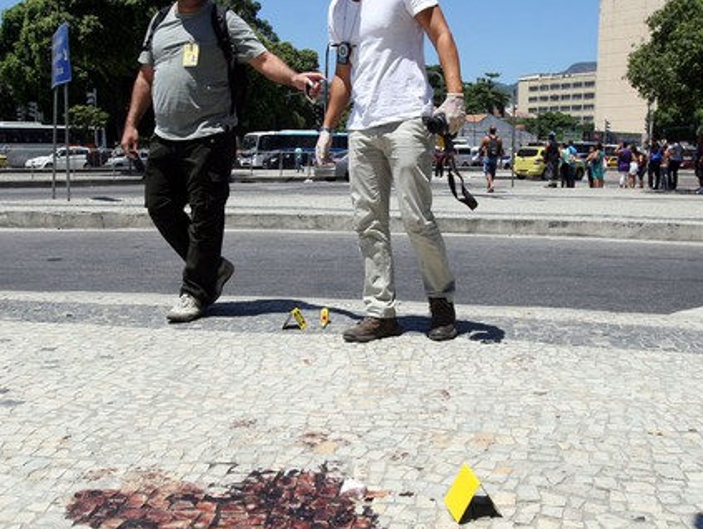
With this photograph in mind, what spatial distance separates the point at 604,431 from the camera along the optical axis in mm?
2746

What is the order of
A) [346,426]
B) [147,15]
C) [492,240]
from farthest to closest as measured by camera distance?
1. [147,15]
2. [492,240]
3. [346,426]

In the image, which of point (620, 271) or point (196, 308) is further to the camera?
point (620, 271)

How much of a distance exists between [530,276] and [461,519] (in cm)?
487

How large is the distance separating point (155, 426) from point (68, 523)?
705mm

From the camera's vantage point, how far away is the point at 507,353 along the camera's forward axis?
3752 mm

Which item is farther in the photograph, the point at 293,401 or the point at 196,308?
the point at 196,308

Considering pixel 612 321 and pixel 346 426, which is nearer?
pixel 346 426

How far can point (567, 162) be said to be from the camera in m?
28.6

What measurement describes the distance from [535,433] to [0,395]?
2.01 m

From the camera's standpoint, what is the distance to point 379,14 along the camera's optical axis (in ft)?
12.7

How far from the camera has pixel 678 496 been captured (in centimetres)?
226

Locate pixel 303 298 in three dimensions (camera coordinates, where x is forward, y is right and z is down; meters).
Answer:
(5.51, -0.32, 0.23)

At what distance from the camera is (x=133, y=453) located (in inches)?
105

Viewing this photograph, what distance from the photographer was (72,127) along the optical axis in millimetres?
51418

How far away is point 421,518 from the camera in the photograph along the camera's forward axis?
2182 mm

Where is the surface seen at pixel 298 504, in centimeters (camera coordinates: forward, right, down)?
(227, -15, 66)

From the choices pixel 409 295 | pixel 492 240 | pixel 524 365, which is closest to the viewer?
pixel 524 365

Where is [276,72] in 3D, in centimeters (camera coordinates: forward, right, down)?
(439, -39, -100)

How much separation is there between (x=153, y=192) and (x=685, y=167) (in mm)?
54872

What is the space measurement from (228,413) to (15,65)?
165 feet

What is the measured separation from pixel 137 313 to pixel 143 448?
221 cm

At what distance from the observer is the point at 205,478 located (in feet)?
8.07
